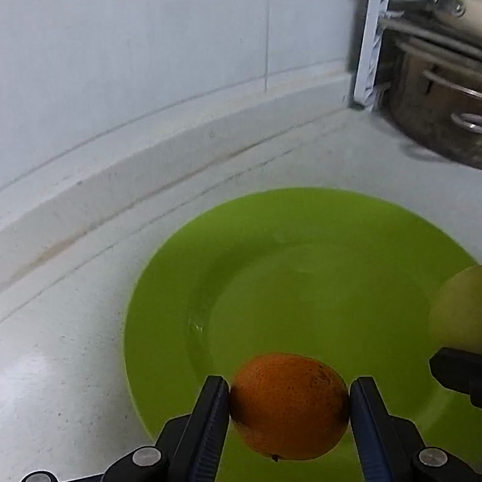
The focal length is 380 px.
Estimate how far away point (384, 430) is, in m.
0.084
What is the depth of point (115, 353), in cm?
19.9
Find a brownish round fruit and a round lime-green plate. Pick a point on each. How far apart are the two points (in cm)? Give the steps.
Brownish round fruit: at (288, 401), depth ≈ 10.5 cm
Round lime-green plate: at (335, 276), depth ≈ 23.8 cm
Difference in the image plane ≈ 5.0 cm
Depth difference = 23.8 - 10.5 = 13.3 cm
Total distance = sqrt(difference in the image plane^2 + depth difference^2) = sqrt(5.0^2 + 13.3^2) = 14.2 cm
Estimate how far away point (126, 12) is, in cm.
18.7
